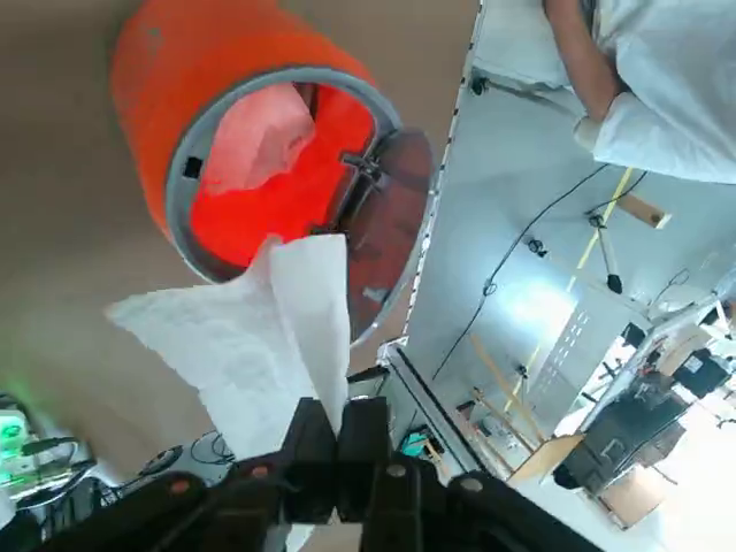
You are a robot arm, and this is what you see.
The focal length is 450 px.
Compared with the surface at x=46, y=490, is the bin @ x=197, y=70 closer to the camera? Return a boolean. True
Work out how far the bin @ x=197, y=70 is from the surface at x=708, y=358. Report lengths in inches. 90.5 in.
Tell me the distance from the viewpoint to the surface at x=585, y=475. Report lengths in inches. 95.9 in.
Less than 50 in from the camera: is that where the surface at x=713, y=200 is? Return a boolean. False
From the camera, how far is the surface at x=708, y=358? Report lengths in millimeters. 1889 mm.
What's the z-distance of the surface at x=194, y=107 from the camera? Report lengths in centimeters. 23.6 cm.
